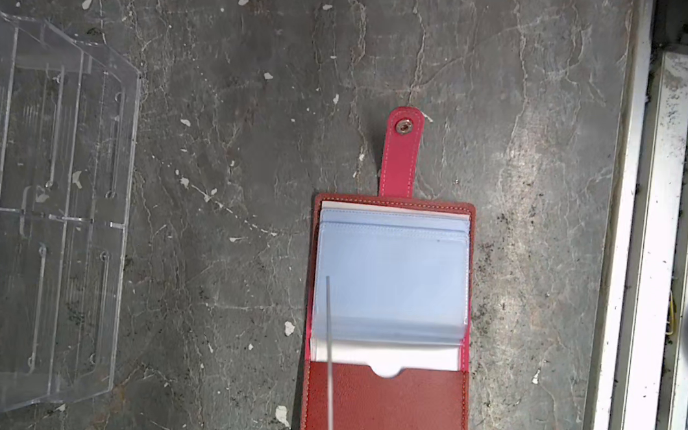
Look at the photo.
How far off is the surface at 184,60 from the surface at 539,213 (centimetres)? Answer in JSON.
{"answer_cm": 25.4}
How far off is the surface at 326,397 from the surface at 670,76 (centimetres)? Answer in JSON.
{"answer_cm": 30.2}
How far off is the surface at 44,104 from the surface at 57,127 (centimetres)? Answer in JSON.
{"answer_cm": 1.8}
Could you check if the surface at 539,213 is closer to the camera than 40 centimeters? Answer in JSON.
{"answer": true}
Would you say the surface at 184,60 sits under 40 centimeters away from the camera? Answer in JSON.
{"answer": true}
